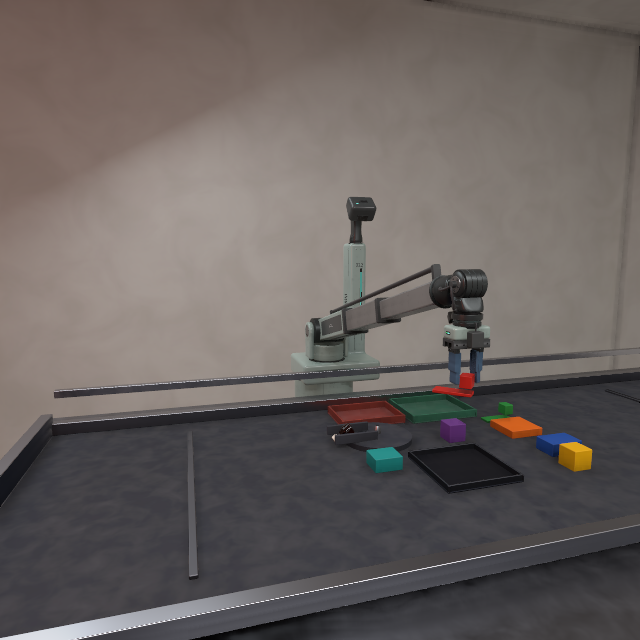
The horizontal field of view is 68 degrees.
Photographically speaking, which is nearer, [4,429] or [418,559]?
[418,559]

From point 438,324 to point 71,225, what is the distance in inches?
106.90

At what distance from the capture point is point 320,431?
1365 millimetres

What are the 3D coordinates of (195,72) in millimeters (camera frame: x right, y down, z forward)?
(-805, -1601, 3043)

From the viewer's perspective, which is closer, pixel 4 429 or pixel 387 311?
pixel 387 311

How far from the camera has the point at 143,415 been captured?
4.602 ft

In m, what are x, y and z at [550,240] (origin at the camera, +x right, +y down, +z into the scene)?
(1.940, -0.669, 3.958)

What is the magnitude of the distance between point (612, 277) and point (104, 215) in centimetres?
416.4

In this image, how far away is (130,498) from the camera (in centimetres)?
99.1

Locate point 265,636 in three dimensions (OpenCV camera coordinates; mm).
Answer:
(-76, 443, 658)

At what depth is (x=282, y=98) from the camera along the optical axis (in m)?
3.212

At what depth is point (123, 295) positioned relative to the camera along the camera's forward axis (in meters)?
3.098

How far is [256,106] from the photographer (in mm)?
3173

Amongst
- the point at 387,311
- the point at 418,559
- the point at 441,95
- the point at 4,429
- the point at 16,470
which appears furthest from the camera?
the point at 441,95

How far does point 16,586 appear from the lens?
72.8 cm

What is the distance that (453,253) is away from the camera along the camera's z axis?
372.4 cm

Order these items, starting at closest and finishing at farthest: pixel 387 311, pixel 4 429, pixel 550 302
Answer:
1. pixel 387 311
2. pixel 4 429
3. pixel 550 302

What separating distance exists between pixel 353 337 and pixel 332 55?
2.200m

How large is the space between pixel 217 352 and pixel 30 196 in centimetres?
150.4

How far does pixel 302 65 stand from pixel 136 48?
106.5 centimetres

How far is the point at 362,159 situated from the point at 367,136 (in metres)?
0.167

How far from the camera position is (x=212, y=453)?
1.215 m

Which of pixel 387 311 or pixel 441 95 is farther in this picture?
pixel 441 95
